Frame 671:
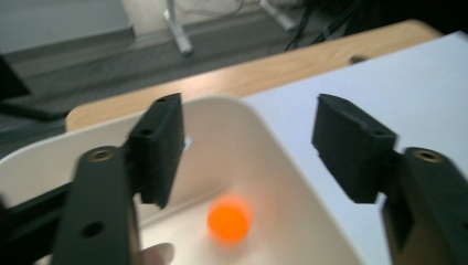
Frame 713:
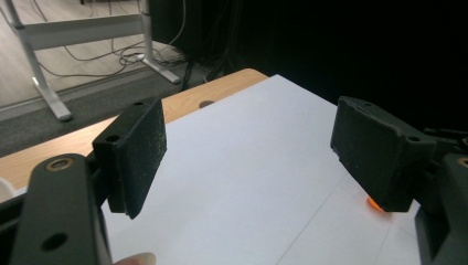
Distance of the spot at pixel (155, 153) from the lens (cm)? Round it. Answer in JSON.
{"estimate_cm": 10}
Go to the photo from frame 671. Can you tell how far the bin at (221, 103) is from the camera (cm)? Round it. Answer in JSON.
{"estimate_cm": 19}
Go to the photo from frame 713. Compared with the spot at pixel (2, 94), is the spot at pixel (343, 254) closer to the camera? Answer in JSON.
{"estimate": true}
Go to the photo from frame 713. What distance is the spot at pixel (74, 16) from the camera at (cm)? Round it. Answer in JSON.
{"estimate_cm": 266}
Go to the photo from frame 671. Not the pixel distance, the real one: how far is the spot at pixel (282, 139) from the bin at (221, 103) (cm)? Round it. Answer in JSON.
{"estimate_cm": 17}
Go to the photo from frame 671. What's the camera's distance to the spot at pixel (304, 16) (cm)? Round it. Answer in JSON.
{"estimate_cm": 181}
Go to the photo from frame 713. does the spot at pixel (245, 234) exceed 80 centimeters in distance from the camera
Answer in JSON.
{"estimate": false}
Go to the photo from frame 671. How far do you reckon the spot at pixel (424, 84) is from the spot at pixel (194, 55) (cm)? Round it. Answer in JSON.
{"estimate_cm": 130}
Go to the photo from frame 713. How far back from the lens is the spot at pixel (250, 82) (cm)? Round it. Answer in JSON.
{"estimate_cm": 68}
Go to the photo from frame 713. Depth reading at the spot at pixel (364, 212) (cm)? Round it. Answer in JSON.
{"estimate_cm": 37}
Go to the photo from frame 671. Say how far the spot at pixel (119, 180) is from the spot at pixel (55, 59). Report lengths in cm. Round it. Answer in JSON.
{"estimate_cm": 175}
